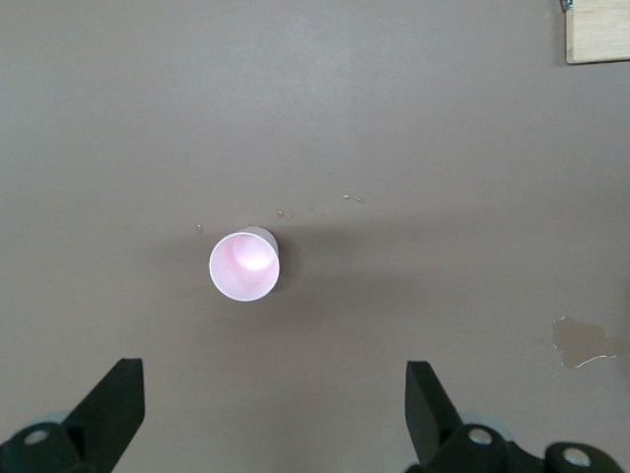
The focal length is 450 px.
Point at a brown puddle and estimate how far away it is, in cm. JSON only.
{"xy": [581, 341], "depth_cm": 56.5}
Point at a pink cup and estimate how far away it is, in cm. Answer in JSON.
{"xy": [245, 260], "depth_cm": 54.3}
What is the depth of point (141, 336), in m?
0.576
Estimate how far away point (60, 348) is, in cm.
58.1
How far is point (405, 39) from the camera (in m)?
0.514
